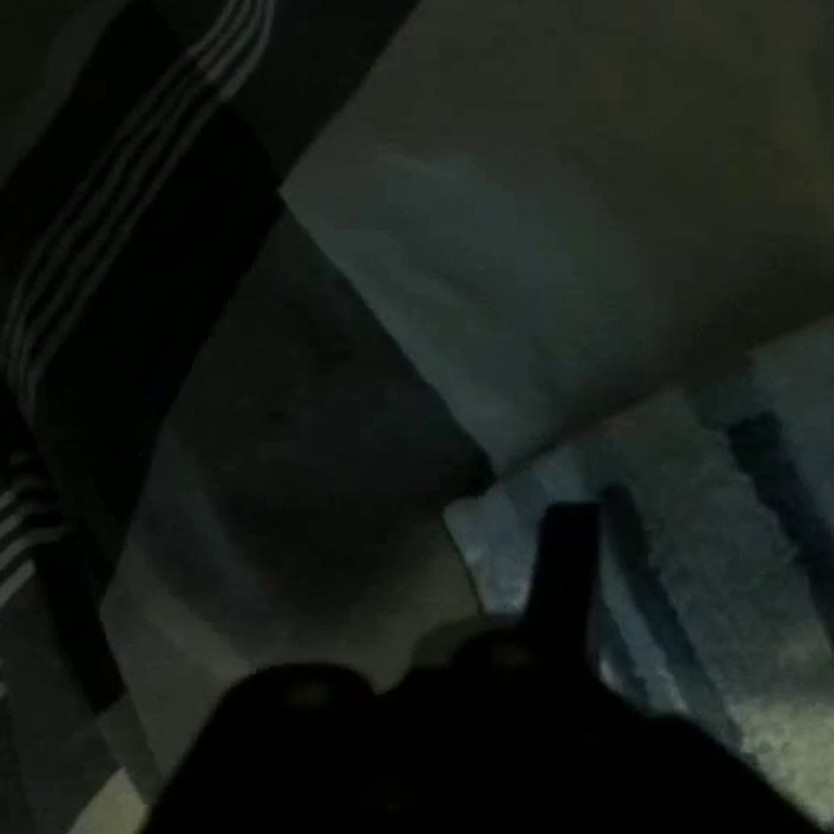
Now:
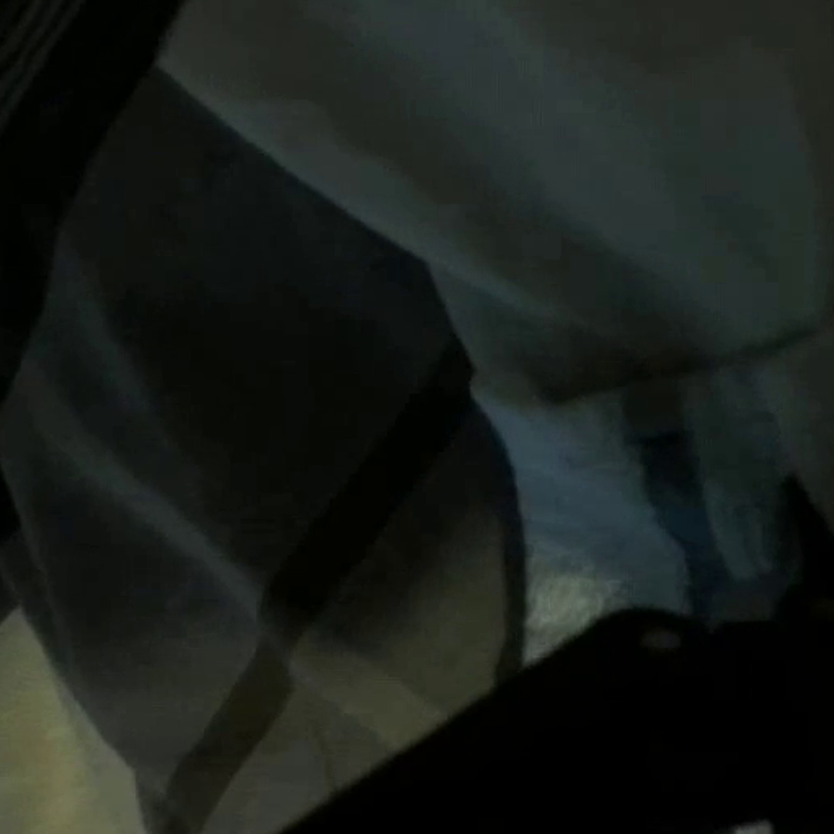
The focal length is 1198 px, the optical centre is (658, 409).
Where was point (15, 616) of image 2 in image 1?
[120, 778]
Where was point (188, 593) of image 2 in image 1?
hidden
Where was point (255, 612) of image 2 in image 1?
hidden
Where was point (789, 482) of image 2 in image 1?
moved
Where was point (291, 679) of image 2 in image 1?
out of view
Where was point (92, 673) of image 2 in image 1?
out of view
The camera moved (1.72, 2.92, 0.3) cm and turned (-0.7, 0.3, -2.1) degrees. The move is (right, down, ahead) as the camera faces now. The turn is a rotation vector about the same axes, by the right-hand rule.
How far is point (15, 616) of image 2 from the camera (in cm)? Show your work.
Same point in image 1: (120, 778)
Lens distortion: small
Without the rotation = (120, 778) rotated by (0.7, -0.3, 2.1) degrees = (101, 743)
Shift in y = 743 - 616 = 127 px
Pixels from centre = 743 - 409 = 334 px
Depth = (focal length * move down - pixels from centre * move ahead) / shift = (1198 * 2.92 - 334 * 0.3) / 127 = (3498.16 - 100.2) / 127 = 3397.96 / 127 = 26.8 cm
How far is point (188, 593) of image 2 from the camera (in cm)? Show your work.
Same point in image 1: hidden, so can't triangulate
Depth by eye ~ 21.4 cm
